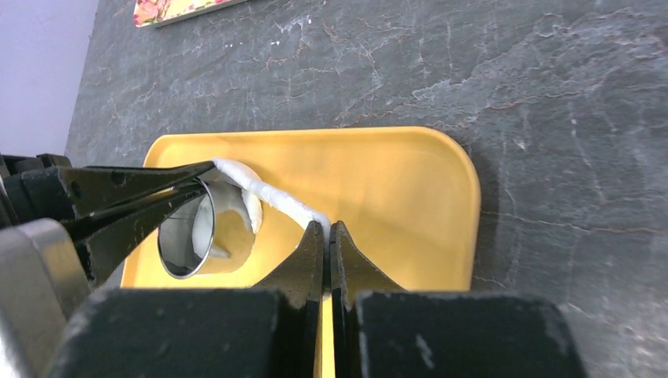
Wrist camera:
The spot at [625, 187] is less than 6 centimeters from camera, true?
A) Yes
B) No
B
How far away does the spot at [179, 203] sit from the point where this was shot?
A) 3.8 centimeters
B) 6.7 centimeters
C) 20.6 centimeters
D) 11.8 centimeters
C
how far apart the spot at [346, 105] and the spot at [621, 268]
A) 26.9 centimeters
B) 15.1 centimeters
B
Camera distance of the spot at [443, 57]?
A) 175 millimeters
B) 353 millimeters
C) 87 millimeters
A
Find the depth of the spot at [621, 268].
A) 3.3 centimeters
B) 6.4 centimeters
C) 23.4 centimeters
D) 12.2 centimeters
D
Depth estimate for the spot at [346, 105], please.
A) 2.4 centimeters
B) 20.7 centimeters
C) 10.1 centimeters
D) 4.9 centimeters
B
